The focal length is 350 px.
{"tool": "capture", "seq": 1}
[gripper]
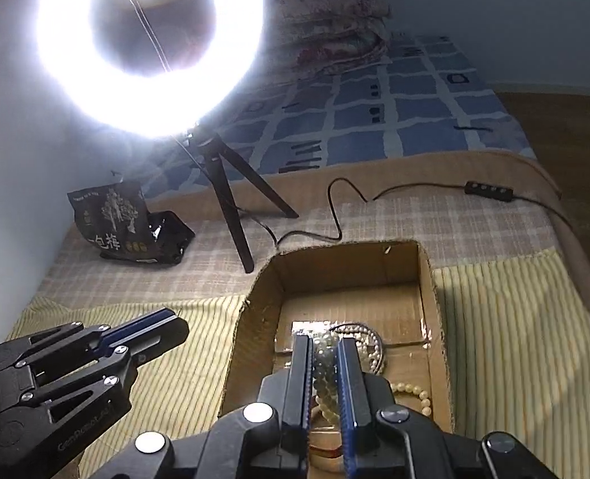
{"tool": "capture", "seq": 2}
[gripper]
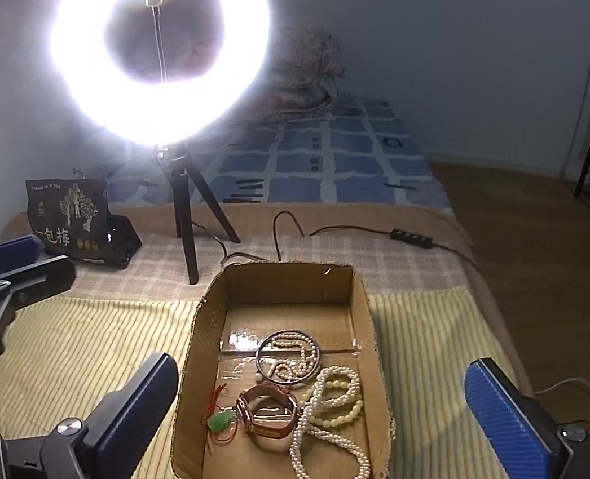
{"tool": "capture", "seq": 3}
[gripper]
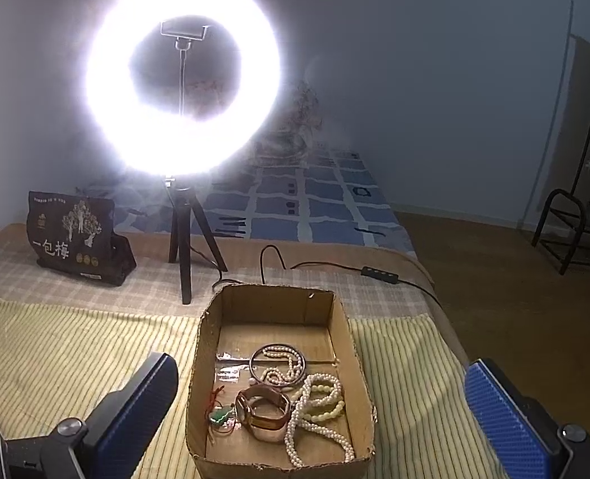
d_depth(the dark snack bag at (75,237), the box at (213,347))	0.104 metres
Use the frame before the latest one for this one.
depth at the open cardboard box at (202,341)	0.341 metres
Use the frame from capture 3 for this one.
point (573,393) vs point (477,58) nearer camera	point (573,393)
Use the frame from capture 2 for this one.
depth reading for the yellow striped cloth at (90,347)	0.385 metres
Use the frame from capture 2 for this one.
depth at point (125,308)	0.438 metres
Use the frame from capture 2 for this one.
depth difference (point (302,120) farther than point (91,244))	0.677 metres
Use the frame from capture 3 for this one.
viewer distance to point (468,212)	1.894 metres
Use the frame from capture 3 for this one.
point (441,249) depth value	1.546 metres
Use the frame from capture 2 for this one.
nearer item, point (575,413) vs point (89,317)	point (89,317)
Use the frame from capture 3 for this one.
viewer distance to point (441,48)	1.478 metres
